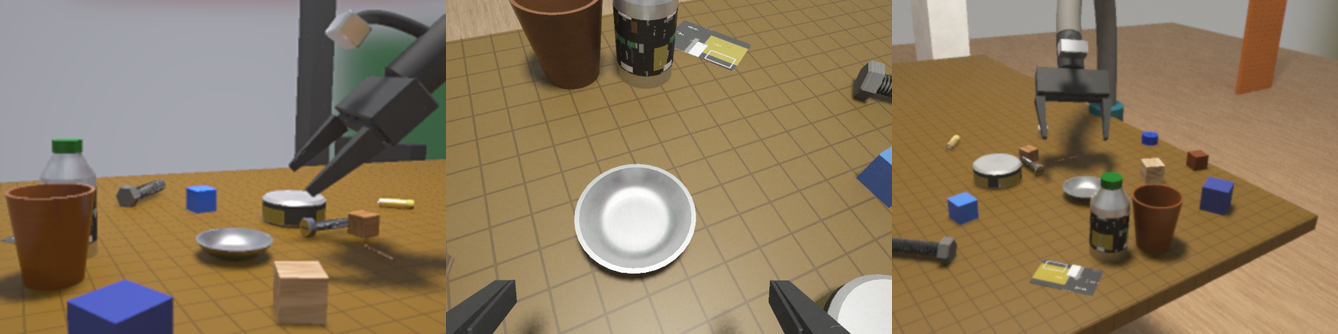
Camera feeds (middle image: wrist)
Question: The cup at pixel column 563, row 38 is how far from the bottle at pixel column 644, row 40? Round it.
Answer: Best guess: 6 centimeters.

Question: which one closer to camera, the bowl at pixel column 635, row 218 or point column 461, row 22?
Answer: The bowl at pixel column 635, row 218 sits closer.

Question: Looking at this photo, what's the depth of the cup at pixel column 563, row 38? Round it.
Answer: Roughly 26 centimeters.

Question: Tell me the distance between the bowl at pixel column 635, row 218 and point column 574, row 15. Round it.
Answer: Just about 16 centimeters.

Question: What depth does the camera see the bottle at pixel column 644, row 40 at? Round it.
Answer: Somewhere near 28 centimeters.

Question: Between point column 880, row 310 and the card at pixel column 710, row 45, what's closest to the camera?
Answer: It looks like point column 880, row 310 is nearer.

